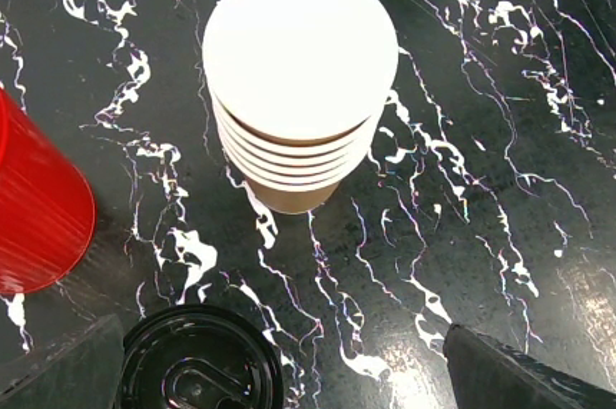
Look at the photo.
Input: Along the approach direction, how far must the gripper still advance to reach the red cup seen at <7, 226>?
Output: 11.9 centimetres
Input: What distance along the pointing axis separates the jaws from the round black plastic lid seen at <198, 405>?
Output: 5.1 centimetres
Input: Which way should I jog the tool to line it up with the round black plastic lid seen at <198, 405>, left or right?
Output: left
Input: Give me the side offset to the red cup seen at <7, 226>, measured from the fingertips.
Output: left 14.8 centimetres
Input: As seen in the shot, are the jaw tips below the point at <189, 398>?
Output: no
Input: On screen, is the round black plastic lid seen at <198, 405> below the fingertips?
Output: yes
